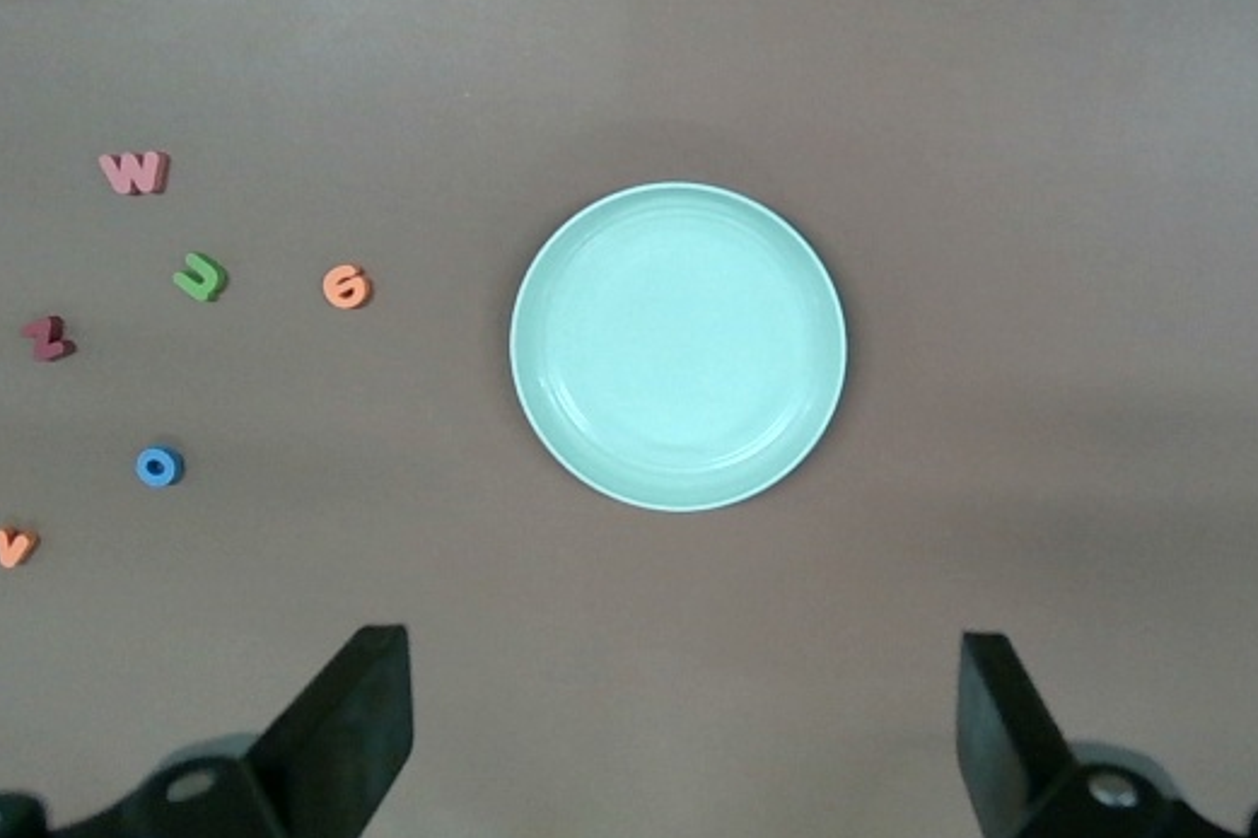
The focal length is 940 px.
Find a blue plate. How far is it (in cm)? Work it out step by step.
Position in the image: (677, 315)
Endpoints: (510, 347), (846, 347)
Size in the image = 846 - 510 = 336 px
Real size ≈ 19.9 cm
Distance from the camera = focal length · real size / size in the image = 940 · 19.9 / 336 = 55.7 cm
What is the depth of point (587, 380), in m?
0.575
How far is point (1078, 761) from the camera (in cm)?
11.3
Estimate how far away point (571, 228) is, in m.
0.541
